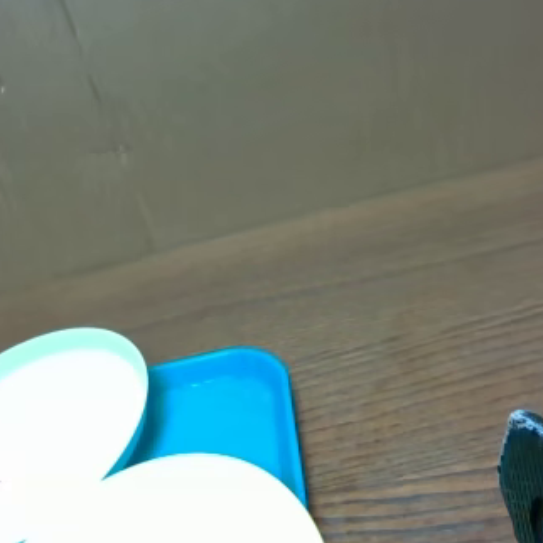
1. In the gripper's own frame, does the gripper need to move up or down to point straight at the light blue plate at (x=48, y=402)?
Down
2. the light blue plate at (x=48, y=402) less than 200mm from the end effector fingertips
No
